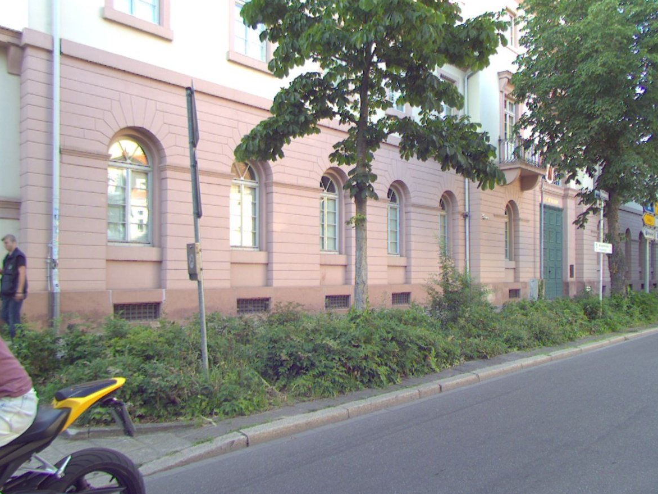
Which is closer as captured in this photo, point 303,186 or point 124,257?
point 124,257

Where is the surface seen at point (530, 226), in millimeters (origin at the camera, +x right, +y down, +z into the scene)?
(8736, -856, 24189)

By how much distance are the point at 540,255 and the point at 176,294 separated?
18011mm

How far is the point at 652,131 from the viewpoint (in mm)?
18720

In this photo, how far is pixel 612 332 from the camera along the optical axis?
1331 centimetres

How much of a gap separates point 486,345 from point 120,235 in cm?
786

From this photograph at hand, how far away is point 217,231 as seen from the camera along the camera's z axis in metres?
13.2

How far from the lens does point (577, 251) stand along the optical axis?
95.9 feet

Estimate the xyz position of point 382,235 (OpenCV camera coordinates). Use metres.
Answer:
(1.69, -0.33, 17.70)

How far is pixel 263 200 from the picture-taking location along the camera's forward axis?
14.7 m

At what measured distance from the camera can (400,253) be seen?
18985mm

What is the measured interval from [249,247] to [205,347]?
841 cm

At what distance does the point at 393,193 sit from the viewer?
19338 mm

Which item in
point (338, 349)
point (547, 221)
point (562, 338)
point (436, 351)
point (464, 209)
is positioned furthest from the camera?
point (547, 221)

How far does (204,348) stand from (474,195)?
650 inches

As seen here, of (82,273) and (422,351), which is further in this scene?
(82,273)

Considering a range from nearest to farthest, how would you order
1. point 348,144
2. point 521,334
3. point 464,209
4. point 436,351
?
1. point 436,351
2. point 348,144
3. point 521,334
4. point 464,209

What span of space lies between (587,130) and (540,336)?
6.66 metres

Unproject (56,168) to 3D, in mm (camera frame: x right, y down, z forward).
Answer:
(-5120, -1402, 10532)

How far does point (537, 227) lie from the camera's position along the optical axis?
24736 millimetres

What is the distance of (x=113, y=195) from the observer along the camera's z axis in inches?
471

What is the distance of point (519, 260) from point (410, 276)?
713 centimetres

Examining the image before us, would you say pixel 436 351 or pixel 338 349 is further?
pixel 436 351
